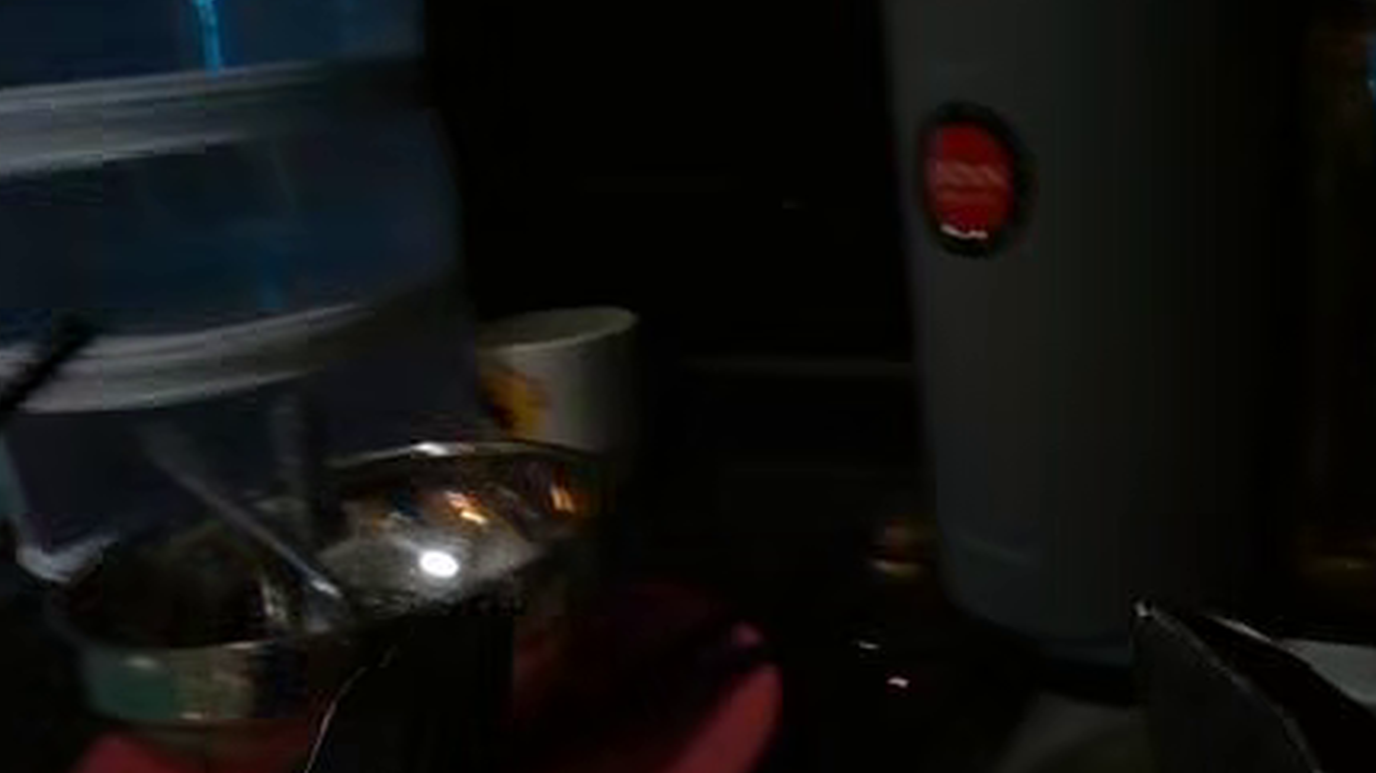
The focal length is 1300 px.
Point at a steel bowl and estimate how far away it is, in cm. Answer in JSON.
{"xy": [145, 620], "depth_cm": 39.1}
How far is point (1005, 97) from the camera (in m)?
0.376
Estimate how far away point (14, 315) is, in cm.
54.4
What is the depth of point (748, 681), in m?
0.400
